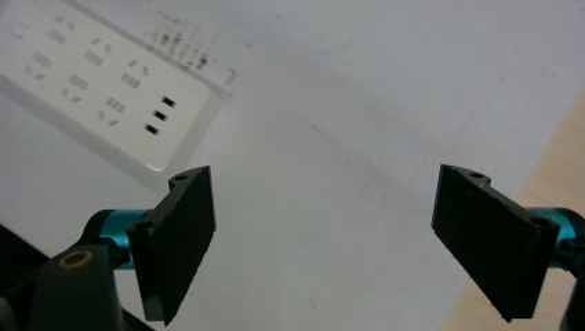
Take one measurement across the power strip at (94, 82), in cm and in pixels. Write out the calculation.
Physical span ≈ 8.4 cm
Edge pixels: (73, 118), (122, 37)
Apparent span = √((122 - 73)² + (118 - 37)²) = 95 px
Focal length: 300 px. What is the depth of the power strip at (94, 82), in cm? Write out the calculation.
Depth = focal length × physical span / apparent span = 300 × 8.4 / 95 = 26.5 cm
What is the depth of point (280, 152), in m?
0.280
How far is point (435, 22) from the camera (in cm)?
27.9
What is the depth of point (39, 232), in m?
0.287
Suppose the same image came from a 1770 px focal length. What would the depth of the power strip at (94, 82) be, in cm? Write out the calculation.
Depth = focal length × physical span / apparent span = 1770 × 8.4 / 95 = 156.5 cm
